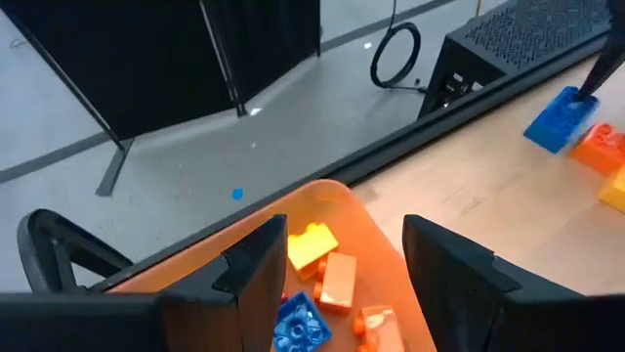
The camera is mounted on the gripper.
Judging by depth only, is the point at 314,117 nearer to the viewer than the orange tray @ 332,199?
no

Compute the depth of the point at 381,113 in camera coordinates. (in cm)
138 cm

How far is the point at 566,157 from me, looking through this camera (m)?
0.27 m

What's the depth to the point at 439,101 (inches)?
37 in

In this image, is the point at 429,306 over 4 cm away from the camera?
yes

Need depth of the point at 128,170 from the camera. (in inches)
50 in

